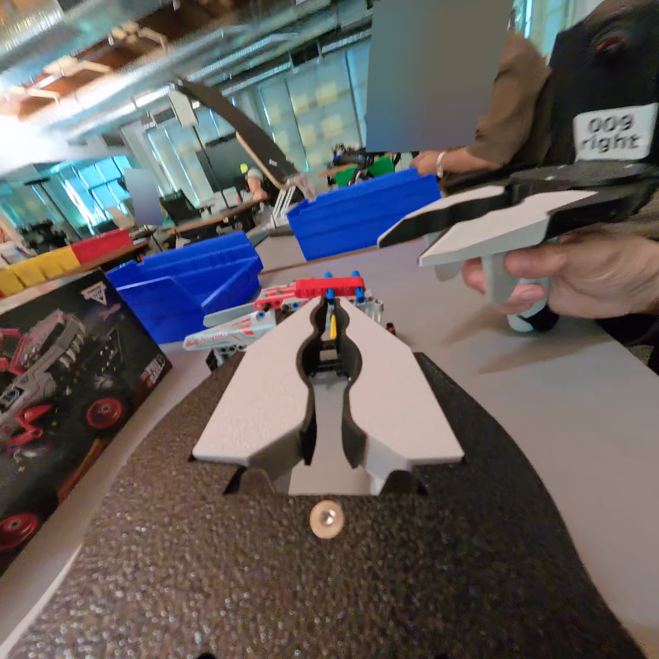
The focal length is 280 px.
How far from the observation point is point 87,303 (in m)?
0.27

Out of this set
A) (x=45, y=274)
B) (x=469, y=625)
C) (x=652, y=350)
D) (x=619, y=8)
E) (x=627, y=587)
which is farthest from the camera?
(x=45, y=274)

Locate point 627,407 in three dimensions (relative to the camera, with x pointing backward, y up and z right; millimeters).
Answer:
(-166, -47, 179)

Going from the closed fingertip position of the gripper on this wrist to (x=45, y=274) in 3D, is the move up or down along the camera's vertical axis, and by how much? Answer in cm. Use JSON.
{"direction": "up", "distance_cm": 27.1}

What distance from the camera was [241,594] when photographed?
41 millimetres

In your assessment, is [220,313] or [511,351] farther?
[220,313]

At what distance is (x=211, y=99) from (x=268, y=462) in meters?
1.29

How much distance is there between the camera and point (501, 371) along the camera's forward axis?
214 millimetres

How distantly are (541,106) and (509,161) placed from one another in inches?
8.74

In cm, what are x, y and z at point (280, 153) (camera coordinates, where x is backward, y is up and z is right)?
(-114.7, 73.1, -20.1)

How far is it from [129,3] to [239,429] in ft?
14.32

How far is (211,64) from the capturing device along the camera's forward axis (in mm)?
4846

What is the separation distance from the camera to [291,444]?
69 mm

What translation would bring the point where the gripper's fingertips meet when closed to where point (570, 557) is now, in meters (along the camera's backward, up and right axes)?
(0.104, -0.054, 0.042)

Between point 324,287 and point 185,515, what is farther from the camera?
point 324,287

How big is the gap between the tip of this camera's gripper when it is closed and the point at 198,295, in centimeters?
53.6

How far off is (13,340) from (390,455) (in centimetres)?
29.8

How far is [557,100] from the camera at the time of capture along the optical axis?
0.82 m

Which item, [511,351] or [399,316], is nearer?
[511,351]

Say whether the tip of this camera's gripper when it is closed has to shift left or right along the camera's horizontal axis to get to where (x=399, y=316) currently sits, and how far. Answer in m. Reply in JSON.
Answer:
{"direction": "right", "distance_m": 0.080}

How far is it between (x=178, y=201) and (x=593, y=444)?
4538 mm

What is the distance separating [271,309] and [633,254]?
0.768 ft

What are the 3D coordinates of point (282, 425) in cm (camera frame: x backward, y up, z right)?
(-7.1, -2.5, -1.2)

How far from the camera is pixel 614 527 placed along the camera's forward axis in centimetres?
12.5

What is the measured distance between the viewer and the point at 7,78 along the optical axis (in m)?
3.14

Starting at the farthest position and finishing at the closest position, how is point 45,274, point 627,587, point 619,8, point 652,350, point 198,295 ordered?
point 45,274 → point 198,295 → point 652,350 → point 619,8 → point 627,587

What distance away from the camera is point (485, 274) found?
0.16 metres
